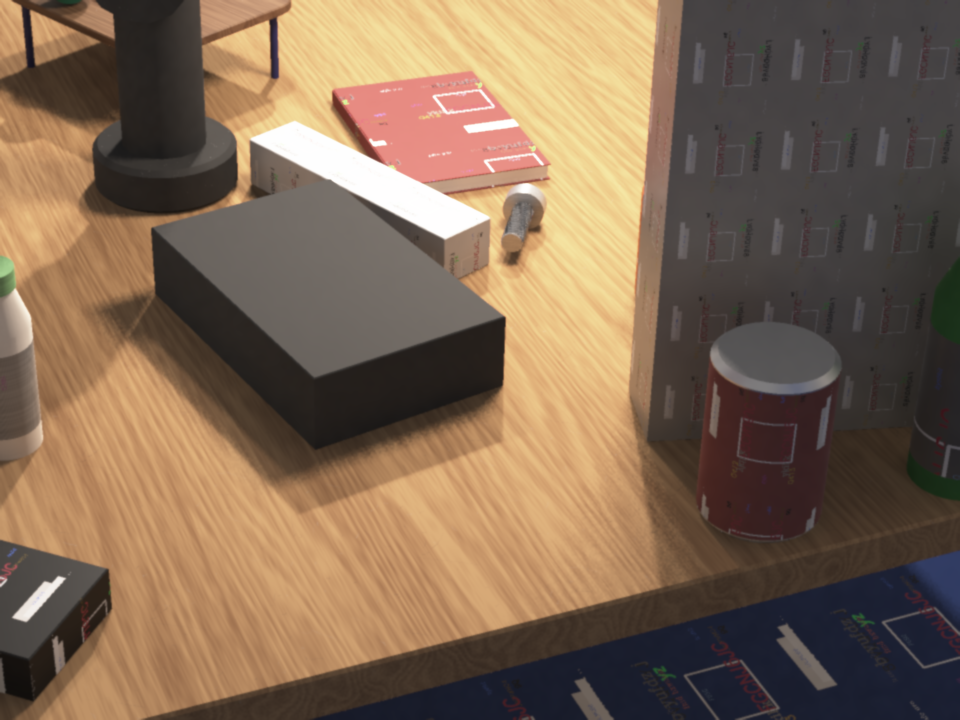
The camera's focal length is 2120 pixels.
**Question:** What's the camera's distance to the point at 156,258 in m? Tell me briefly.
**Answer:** I'd estimate 1.43 m.

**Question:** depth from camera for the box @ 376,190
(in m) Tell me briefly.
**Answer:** Roughly 1.51 m.

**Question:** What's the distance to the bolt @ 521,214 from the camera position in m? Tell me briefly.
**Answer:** It's 1.52 m away.

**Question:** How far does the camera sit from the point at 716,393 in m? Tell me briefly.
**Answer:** 1.20 m, roughly.

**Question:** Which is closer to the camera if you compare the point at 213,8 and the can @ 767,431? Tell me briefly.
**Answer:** Should be the can @ 767,431.

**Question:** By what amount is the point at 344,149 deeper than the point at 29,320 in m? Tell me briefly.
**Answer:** It's 0.31 m deeper.

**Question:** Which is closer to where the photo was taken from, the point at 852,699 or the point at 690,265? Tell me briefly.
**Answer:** The point at 690,265, by the look of it.

